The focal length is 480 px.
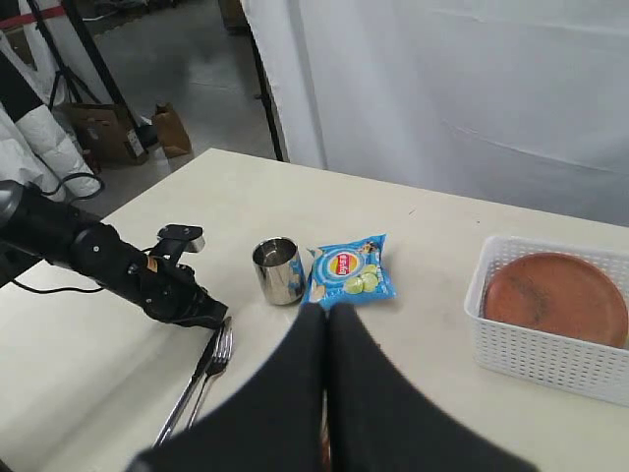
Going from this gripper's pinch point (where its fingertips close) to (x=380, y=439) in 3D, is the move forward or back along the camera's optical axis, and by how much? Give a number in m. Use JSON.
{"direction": "back", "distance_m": 0.057}

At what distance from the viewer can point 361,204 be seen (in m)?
0.882

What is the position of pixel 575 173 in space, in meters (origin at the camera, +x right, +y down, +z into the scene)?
(0.576, -0.094, 1.076)

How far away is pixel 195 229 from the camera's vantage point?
2.143ft

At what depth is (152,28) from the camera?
530.2 cm

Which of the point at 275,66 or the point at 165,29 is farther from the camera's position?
the point at 165,29

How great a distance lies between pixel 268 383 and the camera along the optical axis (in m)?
0.081

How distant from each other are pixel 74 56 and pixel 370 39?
2.507 metres

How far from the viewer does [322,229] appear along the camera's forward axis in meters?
0.840

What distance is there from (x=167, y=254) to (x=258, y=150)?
6.947 feet

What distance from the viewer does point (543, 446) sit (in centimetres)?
48.1

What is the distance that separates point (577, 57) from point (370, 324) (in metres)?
0.688

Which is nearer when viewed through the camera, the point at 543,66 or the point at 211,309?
the point at 211,309

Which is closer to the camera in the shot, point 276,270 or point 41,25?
point 276,270

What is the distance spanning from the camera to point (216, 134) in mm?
2988

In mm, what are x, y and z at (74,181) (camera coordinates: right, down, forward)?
(-1076, -156, 2196)

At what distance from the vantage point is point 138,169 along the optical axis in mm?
2868

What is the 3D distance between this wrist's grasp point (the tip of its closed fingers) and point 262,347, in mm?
553

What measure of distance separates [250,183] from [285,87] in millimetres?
480

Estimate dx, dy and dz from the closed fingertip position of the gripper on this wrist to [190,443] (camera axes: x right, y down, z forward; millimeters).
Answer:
(-17, -5, -59)

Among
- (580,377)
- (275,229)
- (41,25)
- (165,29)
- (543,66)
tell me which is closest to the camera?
(580,377)

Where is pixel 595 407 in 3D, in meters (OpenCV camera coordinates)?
(0.290, 0.197, 0.503)

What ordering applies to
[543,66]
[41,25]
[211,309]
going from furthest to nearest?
[41,25]
[543,66]
[211,309]

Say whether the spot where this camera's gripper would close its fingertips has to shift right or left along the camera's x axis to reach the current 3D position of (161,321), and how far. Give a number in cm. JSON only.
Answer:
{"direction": "left", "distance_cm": 19.4}

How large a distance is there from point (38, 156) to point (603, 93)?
80.51 inches

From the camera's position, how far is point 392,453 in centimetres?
5.9

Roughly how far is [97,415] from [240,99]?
2982 mm
